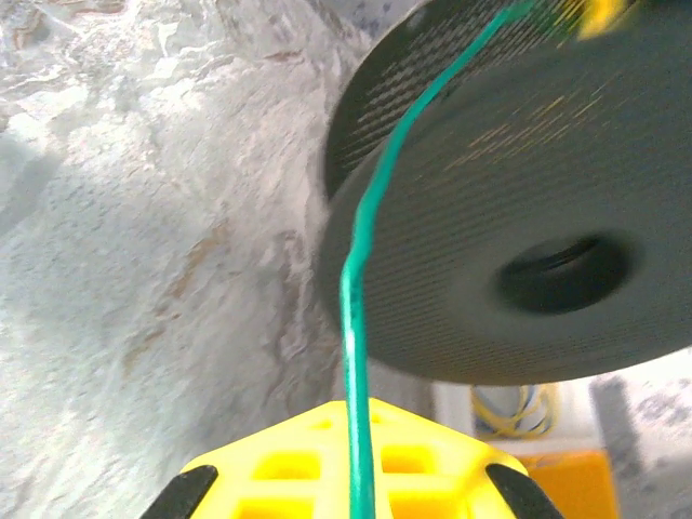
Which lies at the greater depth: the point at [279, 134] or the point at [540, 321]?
the point at [279, 134]
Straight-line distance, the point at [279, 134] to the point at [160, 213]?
13.6 centimetres
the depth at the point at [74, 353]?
22.2 centimetres
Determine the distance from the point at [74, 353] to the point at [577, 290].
25.2 centimetres
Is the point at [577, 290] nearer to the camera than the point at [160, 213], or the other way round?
the point at [577, 290]
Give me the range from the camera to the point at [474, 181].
12.9 centimetres
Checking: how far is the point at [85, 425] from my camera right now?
21.6 centimetres
